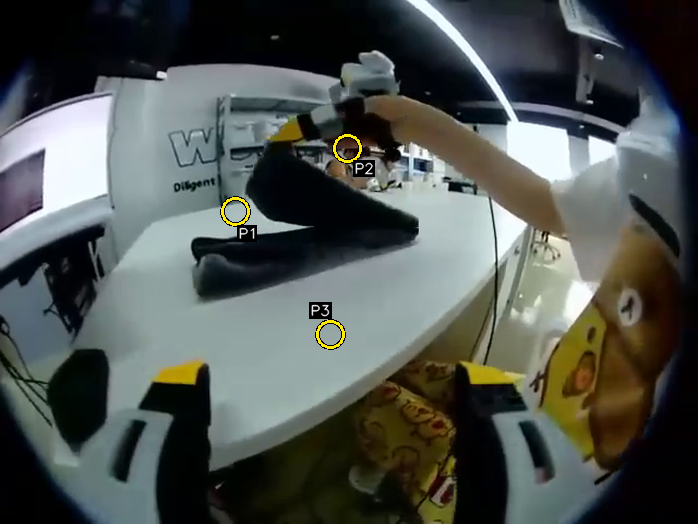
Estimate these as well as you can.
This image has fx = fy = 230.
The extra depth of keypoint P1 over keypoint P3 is 0.747 metres.
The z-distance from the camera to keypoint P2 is 0.316 metres.
